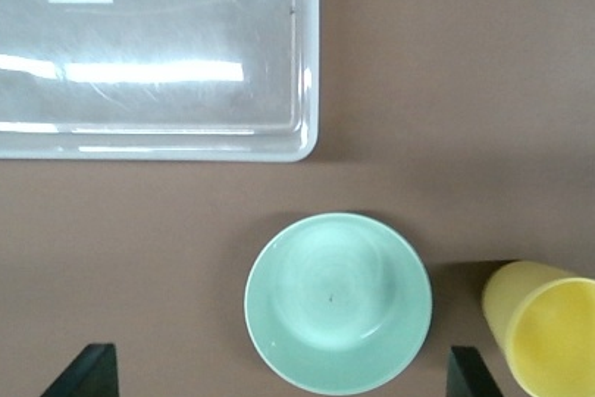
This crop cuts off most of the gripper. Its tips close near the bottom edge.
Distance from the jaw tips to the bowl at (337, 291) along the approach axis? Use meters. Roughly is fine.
Around 0.23m
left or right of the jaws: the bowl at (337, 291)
Right
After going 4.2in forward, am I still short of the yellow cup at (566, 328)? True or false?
True
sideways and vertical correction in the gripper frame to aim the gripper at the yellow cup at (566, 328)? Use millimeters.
Right by 176mm / down by 66mm
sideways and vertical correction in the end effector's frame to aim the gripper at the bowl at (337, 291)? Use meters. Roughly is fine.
Right by 0.02m / down by 0.05m
